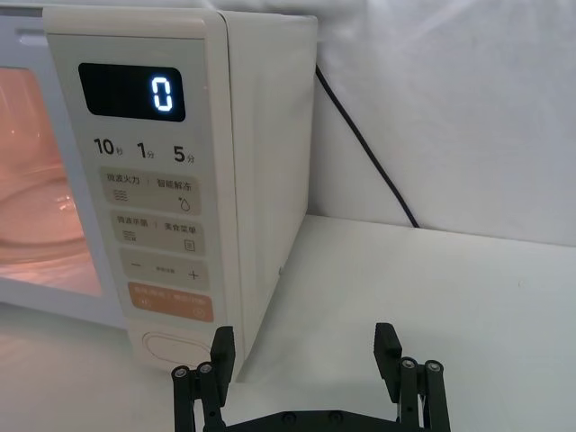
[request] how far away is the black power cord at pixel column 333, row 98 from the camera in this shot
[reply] About 438 mm
